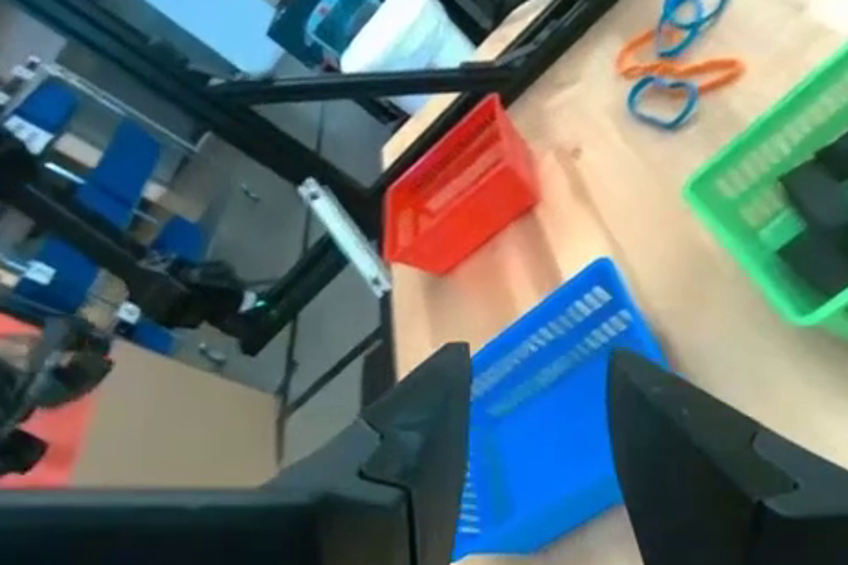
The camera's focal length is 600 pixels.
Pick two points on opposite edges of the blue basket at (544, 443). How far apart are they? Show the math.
Actual size ≈ 14.7 cm
Edge pixels: (551, 542), (577, 275)
Apparent size = sqrt((577 - 551)^2 + (542 - 275)^2) = 268 px
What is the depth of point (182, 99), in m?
0.56
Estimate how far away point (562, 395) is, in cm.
37.7
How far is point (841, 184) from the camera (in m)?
0.30
